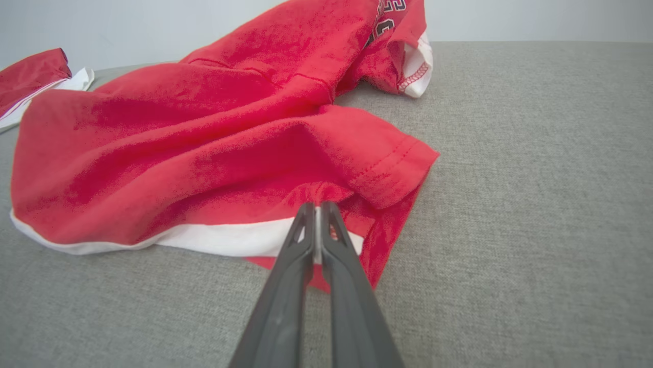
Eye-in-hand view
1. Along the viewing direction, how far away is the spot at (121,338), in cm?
approximately 11.2 centimeters
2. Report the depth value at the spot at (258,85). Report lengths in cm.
approximately 17.1 centimeters
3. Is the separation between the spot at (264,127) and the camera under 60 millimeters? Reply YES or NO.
NO
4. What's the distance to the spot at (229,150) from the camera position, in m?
approximately 0.131 meters
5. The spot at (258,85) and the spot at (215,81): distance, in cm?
approximately 2.8 centimeters
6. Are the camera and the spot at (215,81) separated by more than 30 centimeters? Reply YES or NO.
NO
